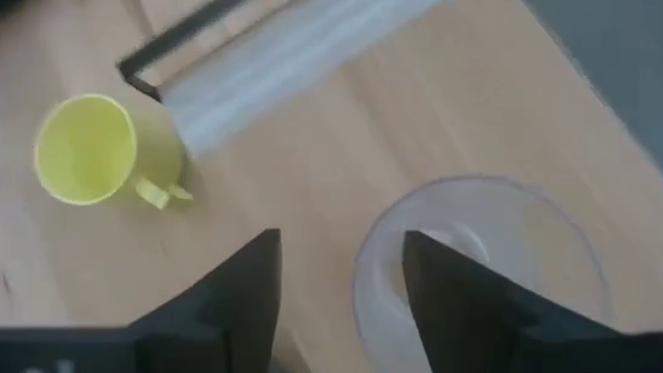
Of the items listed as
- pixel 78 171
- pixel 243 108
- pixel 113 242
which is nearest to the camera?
pixel 243 108

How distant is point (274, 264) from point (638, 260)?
185mm

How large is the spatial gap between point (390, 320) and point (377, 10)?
6.45 inches

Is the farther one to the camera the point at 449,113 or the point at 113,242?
the point at 113,242

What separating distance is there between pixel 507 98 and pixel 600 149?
49 millimetres

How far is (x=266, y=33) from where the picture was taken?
0.725ft

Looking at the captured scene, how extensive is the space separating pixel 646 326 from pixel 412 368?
0.11 meters

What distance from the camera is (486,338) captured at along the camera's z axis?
0.221 ft

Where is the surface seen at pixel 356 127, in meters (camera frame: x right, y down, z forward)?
(0.013, -0.031, 0.209)

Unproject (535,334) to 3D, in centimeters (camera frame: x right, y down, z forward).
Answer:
(2.9, 2.1, 5.7)

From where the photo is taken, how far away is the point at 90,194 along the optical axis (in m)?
0.30

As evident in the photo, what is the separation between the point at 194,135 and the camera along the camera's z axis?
0.717 feet

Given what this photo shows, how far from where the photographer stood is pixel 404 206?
0.20 metres

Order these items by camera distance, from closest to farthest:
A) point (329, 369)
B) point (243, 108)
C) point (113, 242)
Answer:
point (329, 369) → point (243, 108) → point (113, 242)

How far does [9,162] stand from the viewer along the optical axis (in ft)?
1.28

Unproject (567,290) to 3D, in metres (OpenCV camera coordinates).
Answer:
(0.111, 0.049, 0.190)

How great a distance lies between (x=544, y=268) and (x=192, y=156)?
0.19 m

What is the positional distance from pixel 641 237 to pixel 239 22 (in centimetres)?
23.0

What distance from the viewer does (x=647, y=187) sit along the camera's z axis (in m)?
0.19

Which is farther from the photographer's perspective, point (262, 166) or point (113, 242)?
point (113, 242)

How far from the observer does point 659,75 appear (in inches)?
13.36

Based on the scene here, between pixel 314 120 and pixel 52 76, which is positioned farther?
pixel 52 76

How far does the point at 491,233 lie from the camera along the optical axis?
19.6 cm
